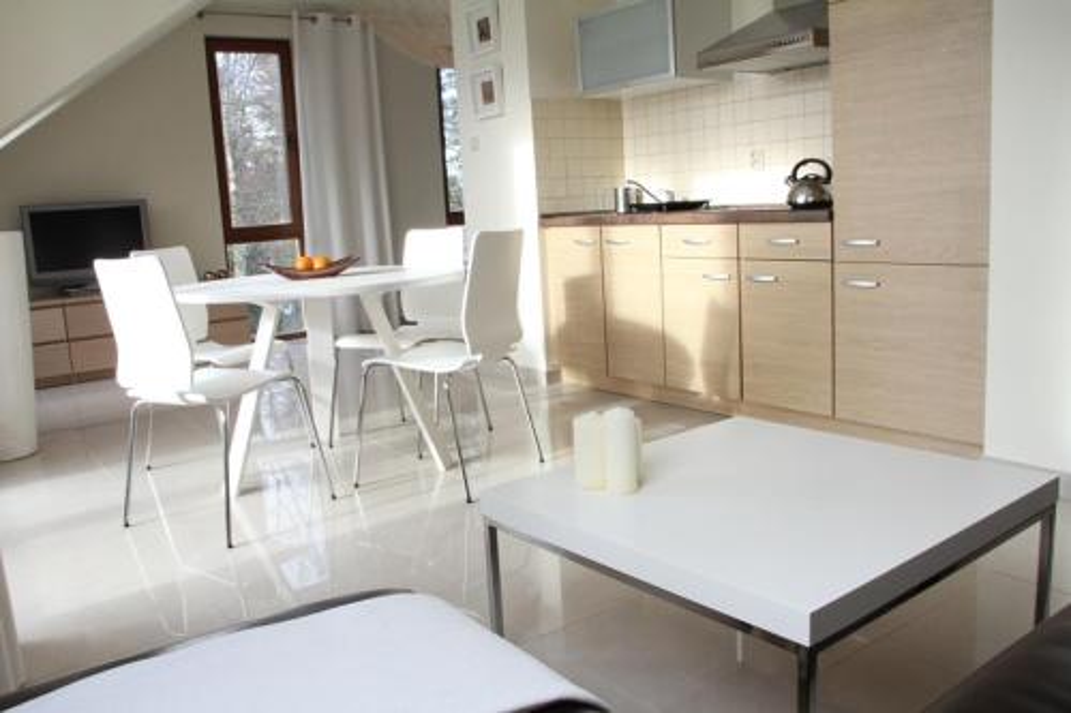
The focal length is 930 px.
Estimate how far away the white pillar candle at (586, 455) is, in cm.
182.1
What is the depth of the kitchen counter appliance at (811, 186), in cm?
352.1
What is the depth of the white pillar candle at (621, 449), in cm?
177.4
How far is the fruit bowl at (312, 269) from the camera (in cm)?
356.4
